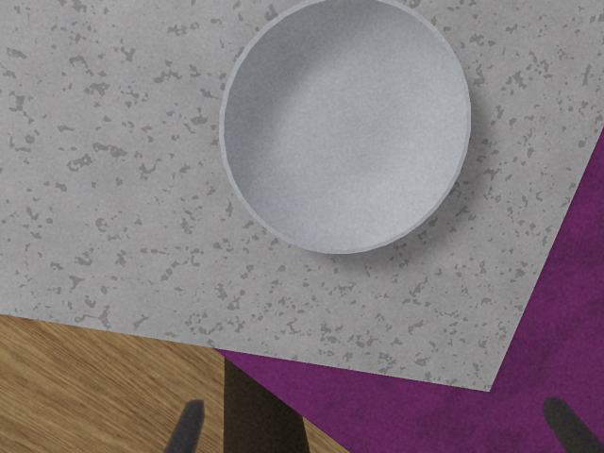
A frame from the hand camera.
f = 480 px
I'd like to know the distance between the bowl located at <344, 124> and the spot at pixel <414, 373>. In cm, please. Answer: 22.0 centimetres
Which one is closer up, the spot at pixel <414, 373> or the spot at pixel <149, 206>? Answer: the spot at pixel <149, 206>
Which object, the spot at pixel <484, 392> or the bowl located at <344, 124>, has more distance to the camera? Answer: the spot at pixel <484, 392>
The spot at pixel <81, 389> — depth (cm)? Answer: 105.0 centimetres
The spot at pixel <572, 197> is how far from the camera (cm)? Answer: 38.3 centimetres
